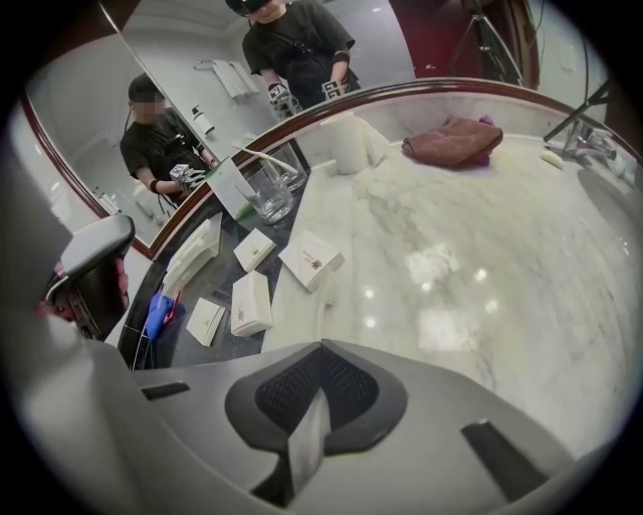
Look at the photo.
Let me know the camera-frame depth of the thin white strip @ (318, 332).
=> approx. 12.9 centimeters
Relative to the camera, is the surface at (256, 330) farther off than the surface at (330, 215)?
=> nope
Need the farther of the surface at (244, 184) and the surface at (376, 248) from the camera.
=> the surface at (244, 184)
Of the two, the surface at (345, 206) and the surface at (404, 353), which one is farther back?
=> the surface at (345, 206)
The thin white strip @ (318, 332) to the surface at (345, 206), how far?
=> approx. 17.4 centimeters
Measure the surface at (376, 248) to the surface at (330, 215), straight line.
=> approx. 9.6 centimeters
